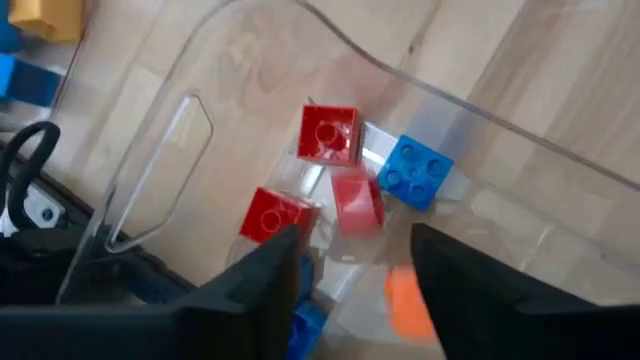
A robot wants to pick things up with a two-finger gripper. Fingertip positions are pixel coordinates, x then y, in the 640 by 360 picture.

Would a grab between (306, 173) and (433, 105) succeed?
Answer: No

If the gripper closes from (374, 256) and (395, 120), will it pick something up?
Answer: Yes

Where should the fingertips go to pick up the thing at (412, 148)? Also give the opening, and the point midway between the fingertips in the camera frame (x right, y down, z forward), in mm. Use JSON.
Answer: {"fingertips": [[371, 248], [401, 131]], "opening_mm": 72, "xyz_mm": [38, 4, 194]}

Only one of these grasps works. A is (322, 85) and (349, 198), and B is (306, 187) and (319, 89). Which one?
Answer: B

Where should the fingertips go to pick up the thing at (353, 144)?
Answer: [[293, 136], [377, 144]]

